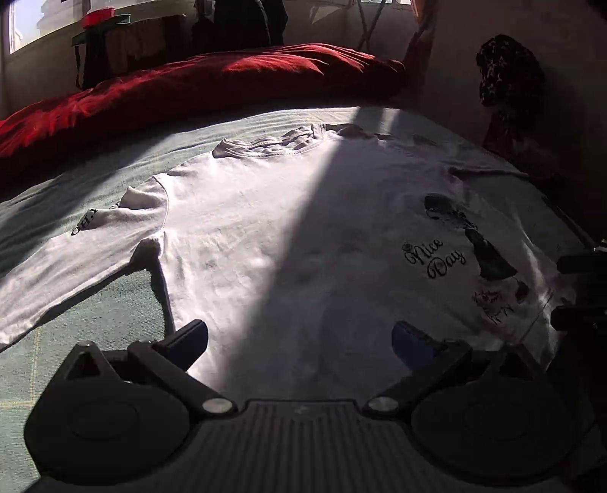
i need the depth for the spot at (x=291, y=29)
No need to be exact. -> roughly 1934 mm
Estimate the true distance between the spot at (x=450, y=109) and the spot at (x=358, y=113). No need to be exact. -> roughly 1319 mm
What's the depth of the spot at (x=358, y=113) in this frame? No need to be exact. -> roughly 636 mm
